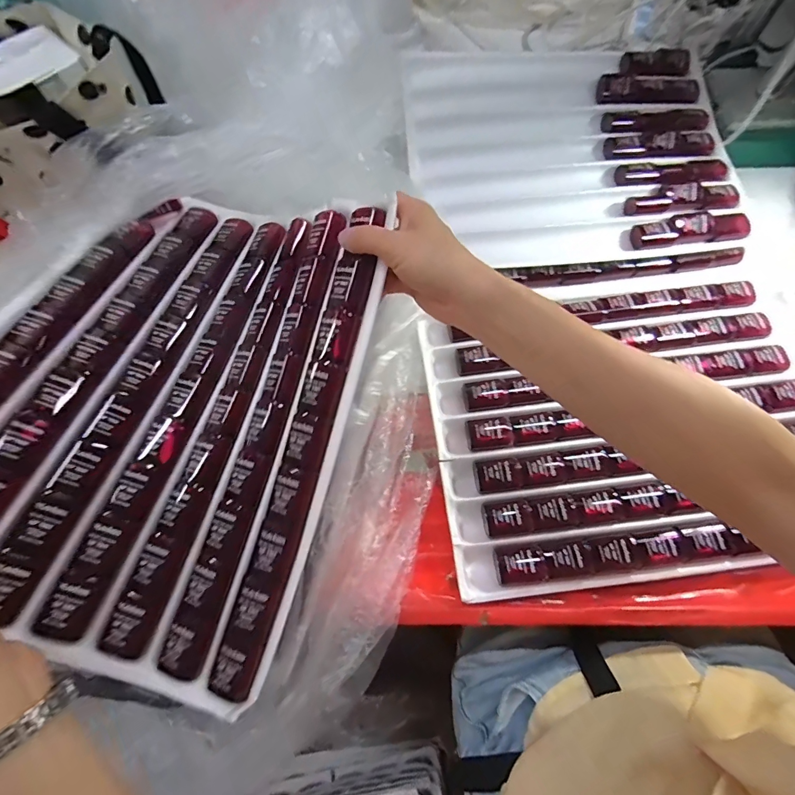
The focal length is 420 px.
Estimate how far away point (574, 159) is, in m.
0.50
